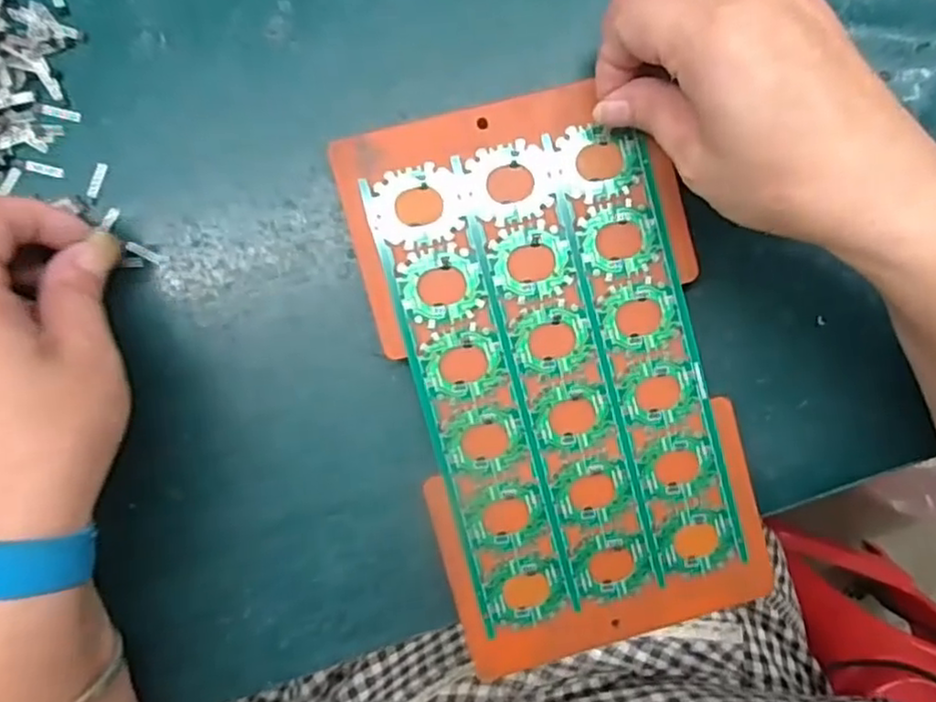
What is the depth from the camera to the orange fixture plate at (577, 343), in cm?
28.7
